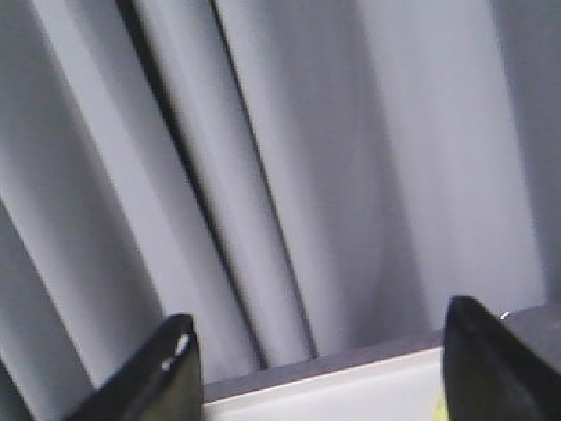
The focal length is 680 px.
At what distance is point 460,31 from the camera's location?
1.757 ft

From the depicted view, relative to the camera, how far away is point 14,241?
714mm

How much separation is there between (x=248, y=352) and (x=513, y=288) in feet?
0.851

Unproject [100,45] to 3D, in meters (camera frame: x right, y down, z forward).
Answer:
(-0.146, -0.135, 0.558)

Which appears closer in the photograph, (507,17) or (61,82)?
(507,17)

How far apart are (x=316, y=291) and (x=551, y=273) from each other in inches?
8.43

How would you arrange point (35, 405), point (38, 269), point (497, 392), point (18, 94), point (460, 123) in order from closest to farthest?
point (497, 392) → point (460, 123) → point (18, 94) → point (38, 269) → point (35, 405)

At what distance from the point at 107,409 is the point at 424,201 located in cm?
56.5

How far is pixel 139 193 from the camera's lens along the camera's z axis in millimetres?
609

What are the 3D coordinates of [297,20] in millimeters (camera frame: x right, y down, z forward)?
(14, -159, 560)

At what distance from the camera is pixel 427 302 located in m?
0.671

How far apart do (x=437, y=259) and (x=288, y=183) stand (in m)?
0.166

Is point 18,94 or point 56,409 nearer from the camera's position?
point 18,94

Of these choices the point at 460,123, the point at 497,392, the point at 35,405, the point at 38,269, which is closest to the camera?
the point at 497,392

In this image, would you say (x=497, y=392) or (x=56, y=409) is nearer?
(x=497, y=392)

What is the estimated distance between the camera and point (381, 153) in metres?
0.617

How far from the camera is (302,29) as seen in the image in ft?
1.849

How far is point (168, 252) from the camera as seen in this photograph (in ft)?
2.078

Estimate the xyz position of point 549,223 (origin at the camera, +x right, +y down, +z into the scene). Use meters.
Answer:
(0.236, 0.012, 0.594)

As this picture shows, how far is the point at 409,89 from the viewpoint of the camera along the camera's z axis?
58.1cm

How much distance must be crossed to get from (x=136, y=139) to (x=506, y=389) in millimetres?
532

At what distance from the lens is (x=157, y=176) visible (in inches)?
23.68

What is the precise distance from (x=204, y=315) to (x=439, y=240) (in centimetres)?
23.3
